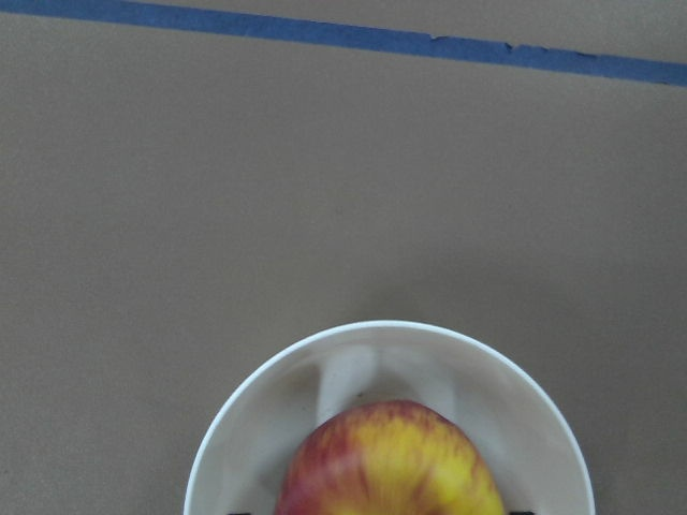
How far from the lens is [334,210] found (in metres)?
0.196

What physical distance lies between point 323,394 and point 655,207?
151mm

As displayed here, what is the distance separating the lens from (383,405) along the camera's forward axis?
0.159 m

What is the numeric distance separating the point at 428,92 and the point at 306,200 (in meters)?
0.066

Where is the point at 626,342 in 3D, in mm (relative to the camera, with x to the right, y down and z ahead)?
(111, 32, 196)

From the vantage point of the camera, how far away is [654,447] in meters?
0.194

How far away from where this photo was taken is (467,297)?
19.5 cm

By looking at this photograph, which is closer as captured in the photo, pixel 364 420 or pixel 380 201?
pixel 364 420

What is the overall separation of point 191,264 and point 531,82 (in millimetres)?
154

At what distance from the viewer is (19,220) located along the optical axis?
0.631 ft

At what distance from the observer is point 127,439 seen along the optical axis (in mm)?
188

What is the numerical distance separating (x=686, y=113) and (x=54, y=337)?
266 millimetres

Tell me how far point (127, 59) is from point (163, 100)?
22 millimetres

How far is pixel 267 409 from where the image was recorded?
0.172 meters

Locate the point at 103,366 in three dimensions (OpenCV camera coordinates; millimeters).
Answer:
(-91, 40, 189)

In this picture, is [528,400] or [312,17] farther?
[312,17]

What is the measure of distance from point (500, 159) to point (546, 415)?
0.099 m

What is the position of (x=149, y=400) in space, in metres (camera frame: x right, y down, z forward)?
(-0.074, 0.053, 0.189)

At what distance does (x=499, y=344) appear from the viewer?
195mm

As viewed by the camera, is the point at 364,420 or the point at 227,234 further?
the point at 227,234

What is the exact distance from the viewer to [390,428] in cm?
15.1
